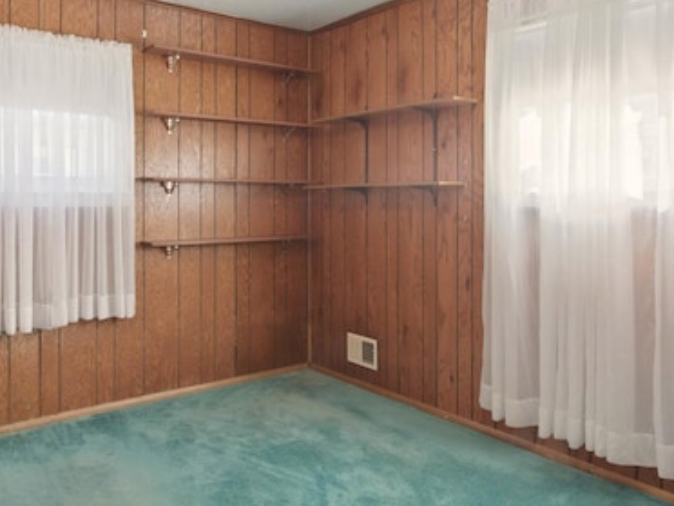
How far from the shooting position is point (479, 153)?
338cm

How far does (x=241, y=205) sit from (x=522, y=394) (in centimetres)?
220

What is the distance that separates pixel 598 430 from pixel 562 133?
130 centimetres

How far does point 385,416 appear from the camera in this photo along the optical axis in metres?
3.68

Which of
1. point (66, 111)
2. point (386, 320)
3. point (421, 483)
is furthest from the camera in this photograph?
point (386, 320)

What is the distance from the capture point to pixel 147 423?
356 cm

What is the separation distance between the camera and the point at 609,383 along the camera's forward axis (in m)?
2.72

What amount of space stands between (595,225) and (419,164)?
1239mm

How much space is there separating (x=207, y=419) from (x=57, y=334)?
980 millimetres

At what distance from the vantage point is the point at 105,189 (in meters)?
3.59

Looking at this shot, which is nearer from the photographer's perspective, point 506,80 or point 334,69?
point 506,80

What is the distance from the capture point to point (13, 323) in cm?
329

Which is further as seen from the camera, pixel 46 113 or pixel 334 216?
pixel 334 216

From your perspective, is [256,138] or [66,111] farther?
[256,138]

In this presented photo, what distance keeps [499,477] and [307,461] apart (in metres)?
0.87

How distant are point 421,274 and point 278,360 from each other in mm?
1356

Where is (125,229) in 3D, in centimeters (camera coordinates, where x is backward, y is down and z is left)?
(-368, -14, 123)

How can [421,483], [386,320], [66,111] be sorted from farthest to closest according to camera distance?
[386,320] → [66,111] → [421,483]

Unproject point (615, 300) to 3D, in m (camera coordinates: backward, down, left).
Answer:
(-2.69, 0.19, -1.16)

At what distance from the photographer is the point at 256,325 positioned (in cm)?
445

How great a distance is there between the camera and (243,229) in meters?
4.35

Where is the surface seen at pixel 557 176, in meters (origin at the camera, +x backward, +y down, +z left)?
(-2.89, -0.35, -1.00)

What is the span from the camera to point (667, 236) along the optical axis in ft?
8.31
